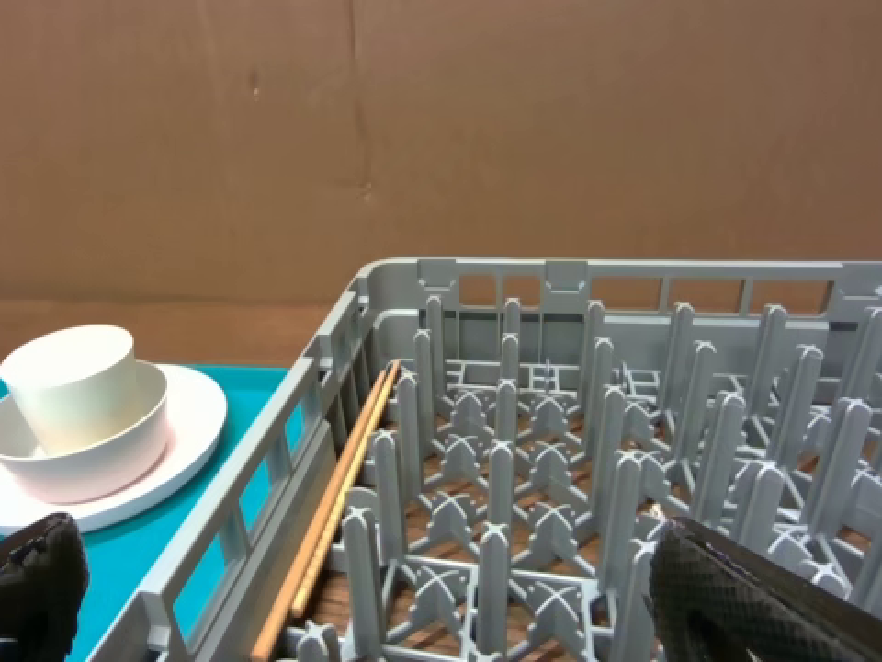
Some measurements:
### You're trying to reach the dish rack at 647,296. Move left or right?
right

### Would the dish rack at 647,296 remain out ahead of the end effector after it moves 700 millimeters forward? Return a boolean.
false

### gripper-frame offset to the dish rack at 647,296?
right: 209 millimeters, down: 93 millimeters, forward: 346 millimeters

